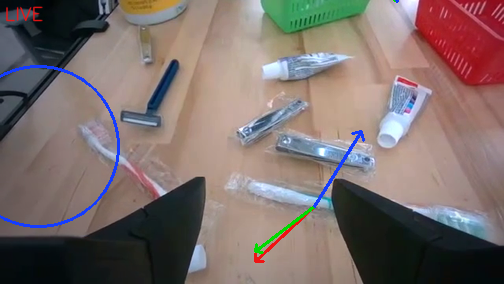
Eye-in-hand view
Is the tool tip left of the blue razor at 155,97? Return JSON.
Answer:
{"estimate": false}
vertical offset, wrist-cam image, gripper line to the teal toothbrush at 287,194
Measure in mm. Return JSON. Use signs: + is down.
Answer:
{"down_mm": 48}
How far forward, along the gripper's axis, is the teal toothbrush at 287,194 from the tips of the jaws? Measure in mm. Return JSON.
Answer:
{"estimate_mm": 71}
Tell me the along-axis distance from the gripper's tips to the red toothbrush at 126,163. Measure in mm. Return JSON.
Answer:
{"estimate_mm": 113}
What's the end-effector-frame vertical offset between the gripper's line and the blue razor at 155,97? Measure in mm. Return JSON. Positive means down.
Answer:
{"down_mm": -4}
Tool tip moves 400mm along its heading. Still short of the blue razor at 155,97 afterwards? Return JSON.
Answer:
{"estimate": false}
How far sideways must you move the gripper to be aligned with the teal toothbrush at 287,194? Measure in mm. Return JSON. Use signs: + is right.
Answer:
{"right_mm": 18}
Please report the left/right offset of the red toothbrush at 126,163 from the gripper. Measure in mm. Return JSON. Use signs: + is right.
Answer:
{"right_mm": -122}
